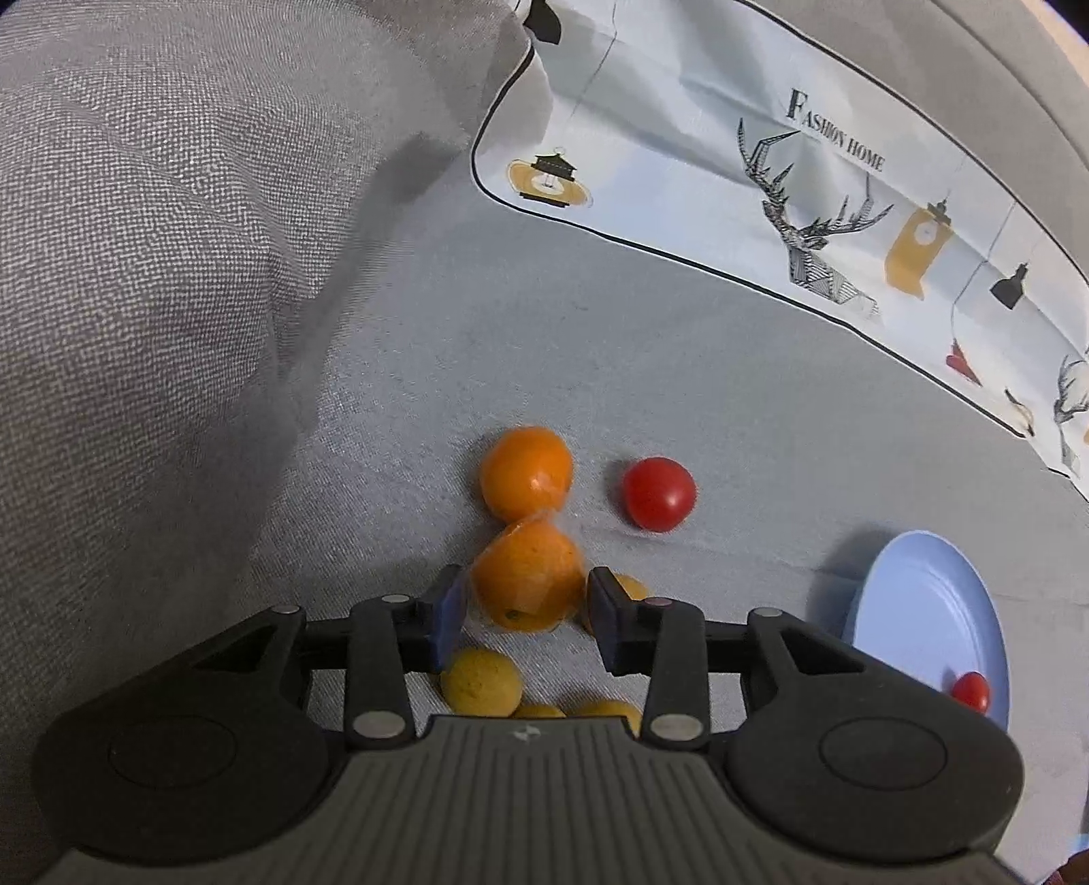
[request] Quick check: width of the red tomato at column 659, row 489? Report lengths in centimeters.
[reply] 3.1 cm.
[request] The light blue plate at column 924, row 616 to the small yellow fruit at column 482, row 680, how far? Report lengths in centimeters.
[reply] 27.7 cm.
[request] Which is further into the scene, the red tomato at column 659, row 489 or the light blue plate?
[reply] The light blue plate.
